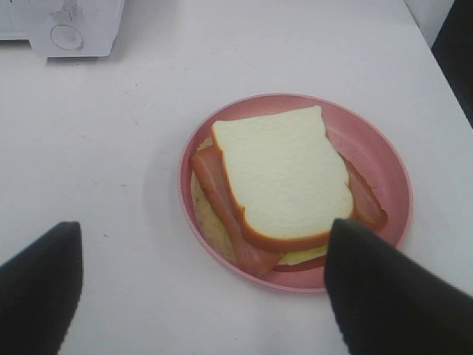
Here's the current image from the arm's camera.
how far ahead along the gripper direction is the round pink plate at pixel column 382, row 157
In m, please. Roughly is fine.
0.27 meters.
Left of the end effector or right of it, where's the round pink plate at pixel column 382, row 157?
Right.
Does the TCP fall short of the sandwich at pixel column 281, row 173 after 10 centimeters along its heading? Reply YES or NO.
YES.
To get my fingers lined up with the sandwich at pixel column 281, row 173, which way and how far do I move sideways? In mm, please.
Right 71 millimeters.
